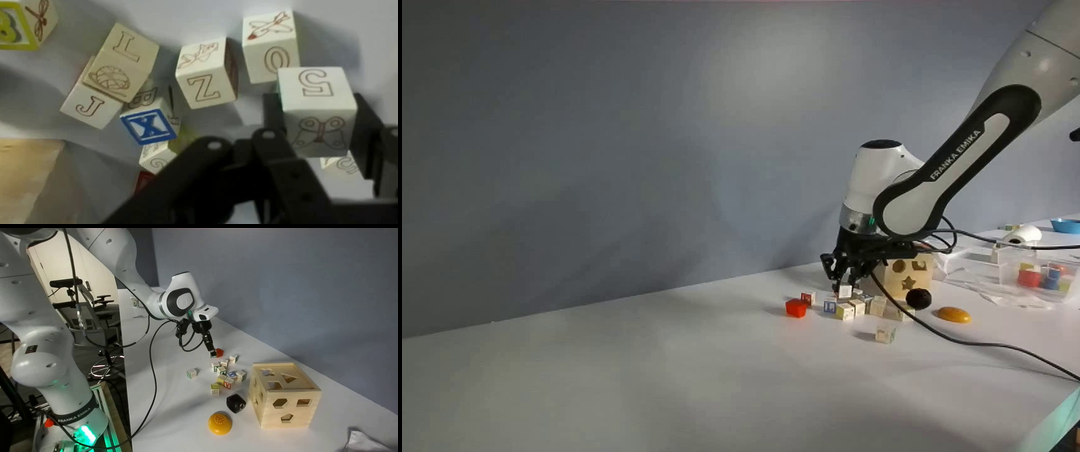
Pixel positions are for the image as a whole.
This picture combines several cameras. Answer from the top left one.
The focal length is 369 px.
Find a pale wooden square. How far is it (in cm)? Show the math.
Position in the image: (317, 88)
Endpoints: (316, 67), (318, 157)
Size in the image = sqrt((318 - 316)**2 + (157 - 67)**2) = 90 px
Physical size ~ 4.1 cm
Distance = focal length * physical size / size in the image = 369 * 4.1 / 90 = 16.8 cm
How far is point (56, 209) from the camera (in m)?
0.292
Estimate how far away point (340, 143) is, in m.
0.159
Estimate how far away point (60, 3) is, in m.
0.224
